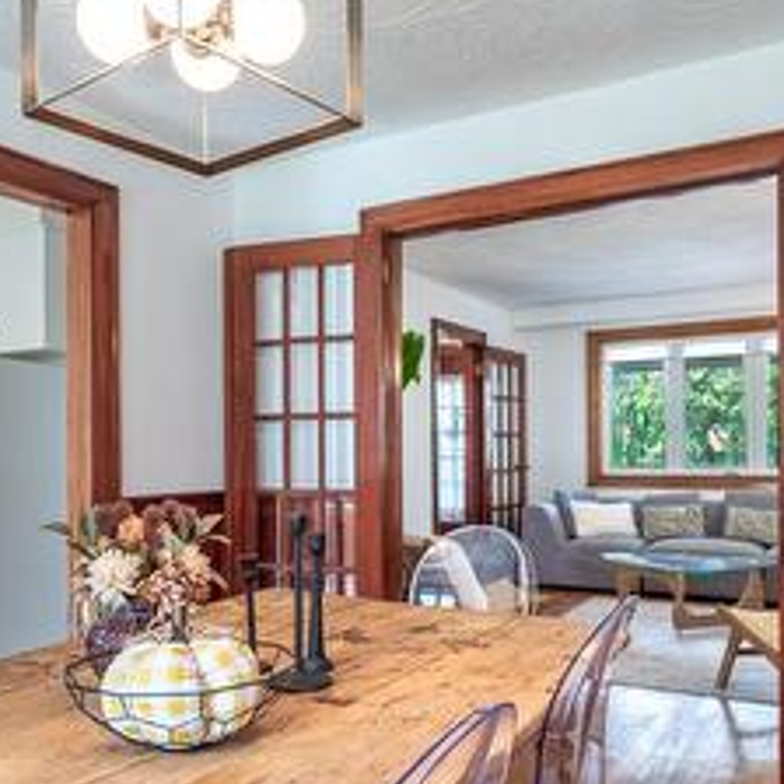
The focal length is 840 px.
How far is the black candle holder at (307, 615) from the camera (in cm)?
149.3
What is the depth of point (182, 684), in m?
1.147
